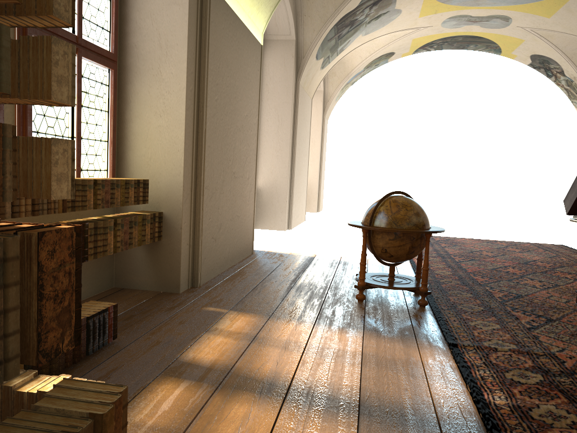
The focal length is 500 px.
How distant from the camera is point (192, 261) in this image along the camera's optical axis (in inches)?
266

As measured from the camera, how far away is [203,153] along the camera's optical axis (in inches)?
261

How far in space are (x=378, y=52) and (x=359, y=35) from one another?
151 inches

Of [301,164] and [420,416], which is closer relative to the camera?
[420,416]

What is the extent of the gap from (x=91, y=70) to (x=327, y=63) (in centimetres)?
1172

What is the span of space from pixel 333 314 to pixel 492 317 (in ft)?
6.18

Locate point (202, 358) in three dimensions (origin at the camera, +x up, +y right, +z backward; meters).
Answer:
(-1.11, -0.73, -4.21)

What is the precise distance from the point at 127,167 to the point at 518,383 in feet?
16.3

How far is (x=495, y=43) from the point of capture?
67.3ft

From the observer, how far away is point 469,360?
14.5 ft

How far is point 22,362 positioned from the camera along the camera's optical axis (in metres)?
2.14

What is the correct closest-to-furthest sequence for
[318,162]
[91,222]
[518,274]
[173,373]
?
[173,373], [91,222], [518,274], [318,162]

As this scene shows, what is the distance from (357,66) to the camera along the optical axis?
67.4 feet

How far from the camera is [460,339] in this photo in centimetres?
501

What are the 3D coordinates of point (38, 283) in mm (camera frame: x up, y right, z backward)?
(-239, -1043, -2085)

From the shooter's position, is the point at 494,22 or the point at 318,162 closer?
the point at 494,22

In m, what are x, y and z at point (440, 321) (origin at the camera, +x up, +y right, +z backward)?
(-1.07, 1.71, -5.64)

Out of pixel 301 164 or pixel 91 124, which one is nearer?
pixel 91 124

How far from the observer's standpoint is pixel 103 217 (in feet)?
17.1

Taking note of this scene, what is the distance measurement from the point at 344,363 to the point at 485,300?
11.0 feet

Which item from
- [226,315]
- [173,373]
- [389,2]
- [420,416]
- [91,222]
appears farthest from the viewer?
[389,2]

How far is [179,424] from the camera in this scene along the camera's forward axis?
10.2ft

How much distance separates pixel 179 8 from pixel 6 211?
11.8 ft
